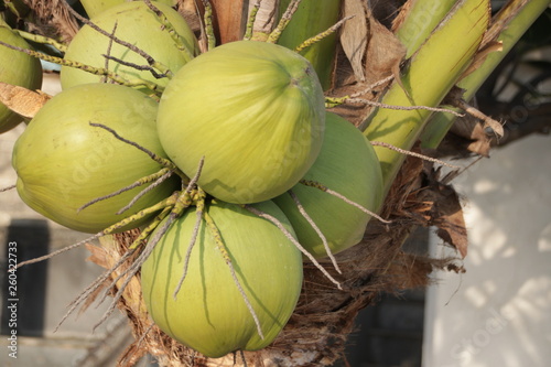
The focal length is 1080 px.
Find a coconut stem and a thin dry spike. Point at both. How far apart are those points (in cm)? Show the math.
Coconut stem: at (376, 104), depth ≈ 120.9 cm
Thin dry spike: at (151, 245), depth ≈ 114.2 cm
Difference in the image plane ≈ 28.9 cm
Depth difference = 120.9 - 114.2 = 6.7 cm
Straight-line distance = sqrt(difference in the image plane^2 + depth difference^2) = sqrt(28.9^2 + 6.7^2) = 29.7 cm
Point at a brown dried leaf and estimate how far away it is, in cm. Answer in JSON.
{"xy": [447, 214], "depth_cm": 156.5}
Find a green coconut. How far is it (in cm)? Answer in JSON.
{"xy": [244, 120], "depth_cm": 109.0}
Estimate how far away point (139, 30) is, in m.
1.255
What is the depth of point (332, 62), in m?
1.488
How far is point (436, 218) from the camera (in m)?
1.557
